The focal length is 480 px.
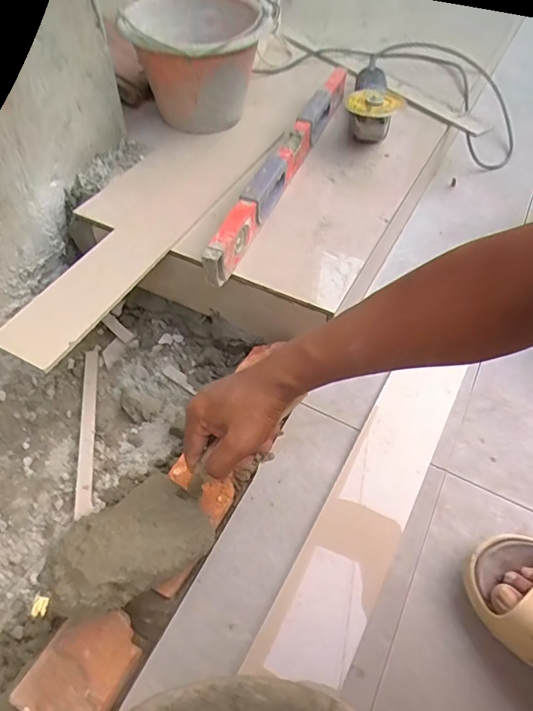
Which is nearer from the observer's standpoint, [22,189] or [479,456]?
[479,456]

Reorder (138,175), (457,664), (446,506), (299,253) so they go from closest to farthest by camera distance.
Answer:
(457,664) → (446,506) → (299,253) → (138,175)

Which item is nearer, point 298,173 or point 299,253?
point 299,253

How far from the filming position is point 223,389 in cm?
41.4

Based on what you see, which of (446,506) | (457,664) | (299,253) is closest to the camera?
(457,664)

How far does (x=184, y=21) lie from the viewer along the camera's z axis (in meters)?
0.81

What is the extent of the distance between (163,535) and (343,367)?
0.720 feet

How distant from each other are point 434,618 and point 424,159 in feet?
2.51

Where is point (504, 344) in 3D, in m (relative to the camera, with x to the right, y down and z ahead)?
(0.171, -0.008, 0.341)

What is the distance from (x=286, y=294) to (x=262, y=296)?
0.137 feet

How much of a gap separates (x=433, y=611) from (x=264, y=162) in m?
0.60

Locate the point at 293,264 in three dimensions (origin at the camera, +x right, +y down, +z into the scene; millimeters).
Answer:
(37, -123, 642)

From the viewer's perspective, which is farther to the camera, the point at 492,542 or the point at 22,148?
the point at 22,148

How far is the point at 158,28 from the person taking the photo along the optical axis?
2.712 feet

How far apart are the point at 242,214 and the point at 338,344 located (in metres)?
0.33

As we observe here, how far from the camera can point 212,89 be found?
29.66 inches

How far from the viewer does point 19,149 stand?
65.5 cm

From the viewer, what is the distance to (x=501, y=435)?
61.7 cm

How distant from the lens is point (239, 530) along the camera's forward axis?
52.3 centimetres

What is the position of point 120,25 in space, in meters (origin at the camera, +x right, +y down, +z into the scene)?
(-0.226, -0.511, 0.728)

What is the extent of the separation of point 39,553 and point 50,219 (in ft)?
1.60

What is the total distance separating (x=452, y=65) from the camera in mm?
973

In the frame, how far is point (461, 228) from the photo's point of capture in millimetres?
884
